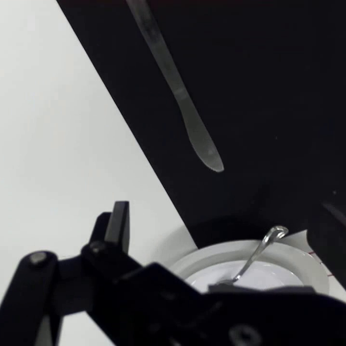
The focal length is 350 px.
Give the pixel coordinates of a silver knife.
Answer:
(182, 91)

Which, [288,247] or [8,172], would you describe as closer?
[8,172]

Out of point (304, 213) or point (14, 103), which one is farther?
point (304, 213)

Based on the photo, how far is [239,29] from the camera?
0.304m

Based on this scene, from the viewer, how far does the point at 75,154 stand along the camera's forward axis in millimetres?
367

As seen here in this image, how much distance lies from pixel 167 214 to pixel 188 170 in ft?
0.216

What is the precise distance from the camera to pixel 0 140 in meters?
0.358

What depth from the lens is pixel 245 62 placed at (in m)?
0.319

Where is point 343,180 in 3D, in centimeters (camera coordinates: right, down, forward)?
(18.5, 0.8, 39.1)

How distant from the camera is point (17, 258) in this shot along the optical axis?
0.440 metres

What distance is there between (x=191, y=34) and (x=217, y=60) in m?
0.033

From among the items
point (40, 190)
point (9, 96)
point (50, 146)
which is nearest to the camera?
point (9, 96)

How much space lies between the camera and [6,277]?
0.459 metres

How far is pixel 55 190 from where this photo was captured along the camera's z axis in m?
0.389

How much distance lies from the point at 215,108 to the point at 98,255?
10.10 inches

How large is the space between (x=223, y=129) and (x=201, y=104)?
0.036 m

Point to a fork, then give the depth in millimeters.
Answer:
(258, 249), 408 millimeters

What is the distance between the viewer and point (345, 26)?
0.306 meters

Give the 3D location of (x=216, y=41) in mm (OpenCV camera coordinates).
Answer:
(37, -114, 309)
